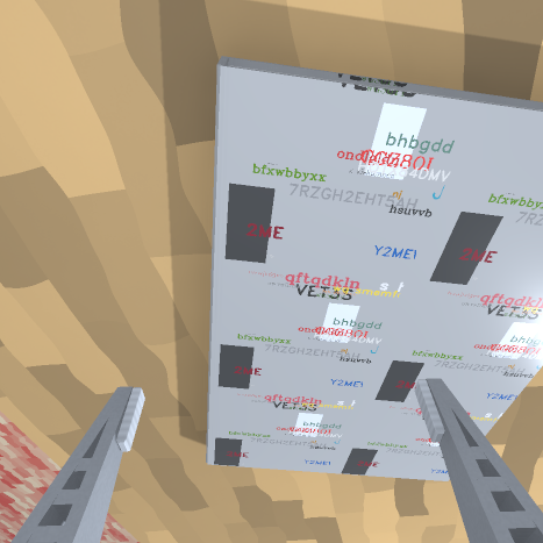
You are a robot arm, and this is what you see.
The side offset from the fingertips to the book @ 399,257 works out to 4.4 centimetres to the right.
Counting only the direction the gripper points, the book @ 399,257 is ahead of the jaw tips by 5.5 centimetres.
The arm's lateral step to align the jaws with pixel 148,478 is 9.0 centimetres to the left.
